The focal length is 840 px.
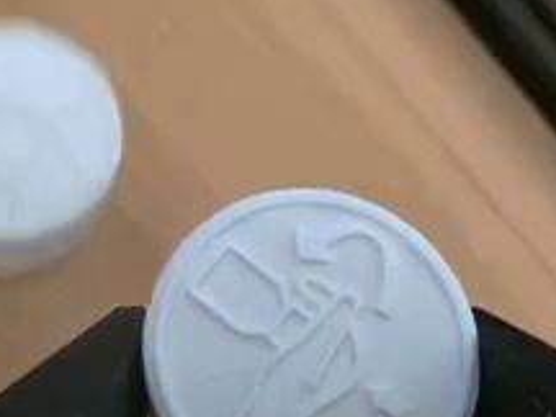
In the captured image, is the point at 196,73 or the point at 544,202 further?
the point at 544,202

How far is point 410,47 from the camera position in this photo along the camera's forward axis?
26.5cm

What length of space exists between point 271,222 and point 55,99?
4.4 centimetres

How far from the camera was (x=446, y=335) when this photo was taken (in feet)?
0.316

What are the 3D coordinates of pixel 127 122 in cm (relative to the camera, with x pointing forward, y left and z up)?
(19.3, 3.6, 2.0)

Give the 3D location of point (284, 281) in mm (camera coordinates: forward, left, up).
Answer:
(95, -1, -8)

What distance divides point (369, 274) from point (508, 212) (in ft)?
0.584

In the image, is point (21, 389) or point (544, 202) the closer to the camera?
point (21, 389)

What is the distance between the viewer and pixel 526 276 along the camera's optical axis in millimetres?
262

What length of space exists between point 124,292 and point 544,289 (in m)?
0.139

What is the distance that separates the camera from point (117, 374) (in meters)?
0.084

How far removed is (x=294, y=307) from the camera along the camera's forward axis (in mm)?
94

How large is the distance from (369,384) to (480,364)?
0.013 m

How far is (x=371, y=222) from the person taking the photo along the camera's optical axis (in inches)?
3.95

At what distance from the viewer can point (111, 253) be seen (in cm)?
18.8

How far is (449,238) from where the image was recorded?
0.256 m

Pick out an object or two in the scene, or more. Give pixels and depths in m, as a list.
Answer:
- white cap (310,353): 0.092 m

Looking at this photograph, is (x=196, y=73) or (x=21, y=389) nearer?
(x=21, y=389)
